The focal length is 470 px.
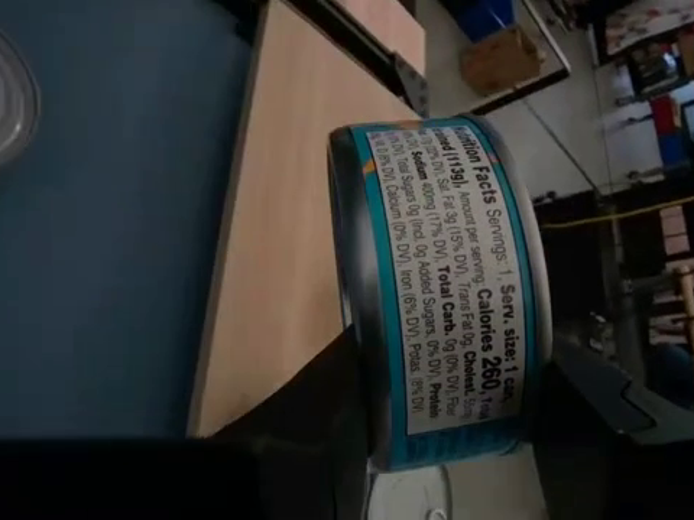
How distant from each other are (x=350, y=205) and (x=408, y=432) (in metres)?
0.044

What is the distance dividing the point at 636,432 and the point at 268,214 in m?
0.258

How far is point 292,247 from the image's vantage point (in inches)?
11.96

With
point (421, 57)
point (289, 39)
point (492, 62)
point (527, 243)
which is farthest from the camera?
point (492, 62)

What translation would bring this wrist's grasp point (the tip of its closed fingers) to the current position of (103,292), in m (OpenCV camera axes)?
(-0.150, -0.002, 0.155)

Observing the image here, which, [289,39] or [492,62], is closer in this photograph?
[289,39]

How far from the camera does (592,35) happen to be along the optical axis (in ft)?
14.668

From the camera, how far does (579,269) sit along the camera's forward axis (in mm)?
2135

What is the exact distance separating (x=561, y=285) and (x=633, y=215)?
0.721m

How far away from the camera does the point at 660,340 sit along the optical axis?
2.452 meters

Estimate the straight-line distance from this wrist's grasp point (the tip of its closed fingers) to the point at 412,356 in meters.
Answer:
0.025

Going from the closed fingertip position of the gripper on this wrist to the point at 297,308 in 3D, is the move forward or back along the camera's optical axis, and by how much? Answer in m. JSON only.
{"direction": "forward", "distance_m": 0.189}

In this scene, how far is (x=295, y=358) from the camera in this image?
0.944 ft

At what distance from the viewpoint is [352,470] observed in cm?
7.7

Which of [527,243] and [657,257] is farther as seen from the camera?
[657,257]

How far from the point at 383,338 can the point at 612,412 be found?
3.8 centimetres

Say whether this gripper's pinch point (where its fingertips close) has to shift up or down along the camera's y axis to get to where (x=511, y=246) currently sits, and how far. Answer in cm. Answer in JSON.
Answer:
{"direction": "up", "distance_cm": 2.2}

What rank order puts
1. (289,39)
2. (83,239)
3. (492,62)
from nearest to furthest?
(83,239) → (289,39) → (492,62)

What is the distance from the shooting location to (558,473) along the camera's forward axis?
73 mm

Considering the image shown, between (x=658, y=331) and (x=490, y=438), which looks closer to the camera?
(x=490, y=438)

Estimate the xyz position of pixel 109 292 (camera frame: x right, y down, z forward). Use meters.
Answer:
(-0.127, 0.018, 0.265)

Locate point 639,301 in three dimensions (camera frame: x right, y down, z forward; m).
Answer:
(1.601, 0.226, 2.411)

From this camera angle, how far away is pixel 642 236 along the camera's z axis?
7.983 feet

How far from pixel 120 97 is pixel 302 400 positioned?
11.09 inches

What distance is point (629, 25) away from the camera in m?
4.222

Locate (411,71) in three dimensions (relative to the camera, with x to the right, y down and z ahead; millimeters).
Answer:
(72, -209, 516)

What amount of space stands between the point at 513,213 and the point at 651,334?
2.940 meters
